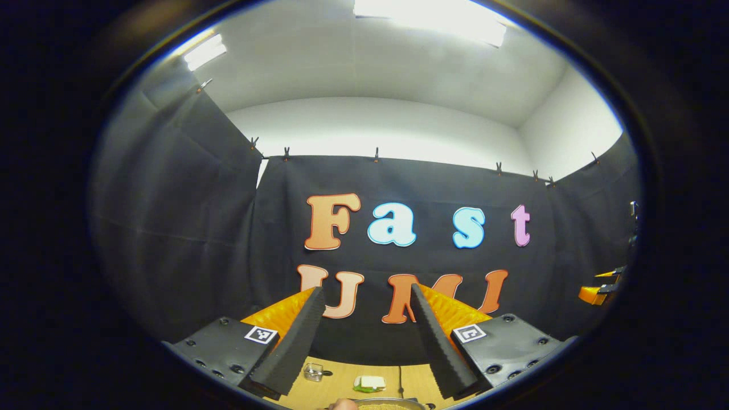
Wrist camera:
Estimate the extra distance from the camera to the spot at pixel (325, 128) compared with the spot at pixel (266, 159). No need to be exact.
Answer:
38 cm
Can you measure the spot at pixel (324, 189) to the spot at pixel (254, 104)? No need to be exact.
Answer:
168 cm
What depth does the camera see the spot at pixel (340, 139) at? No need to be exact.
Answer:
120 cm
